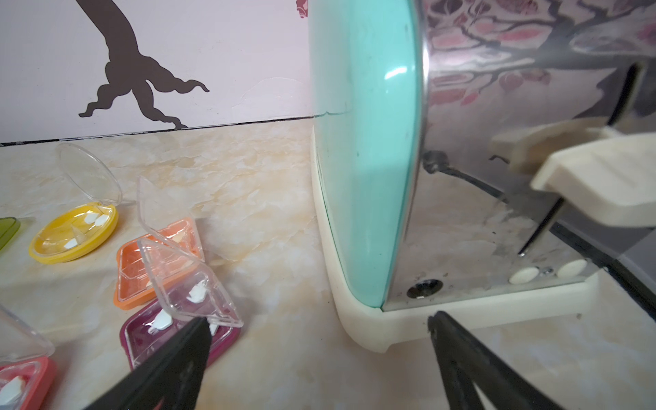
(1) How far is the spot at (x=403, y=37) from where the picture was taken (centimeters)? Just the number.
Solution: 6.9
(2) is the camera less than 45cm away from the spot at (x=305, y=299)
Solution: Yes.
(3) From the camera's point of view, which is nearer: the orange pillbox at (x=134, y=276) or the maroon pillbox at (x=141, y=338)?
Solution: maroon pillbox
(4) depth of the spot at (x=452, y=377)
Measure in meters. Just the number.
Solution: 0.083
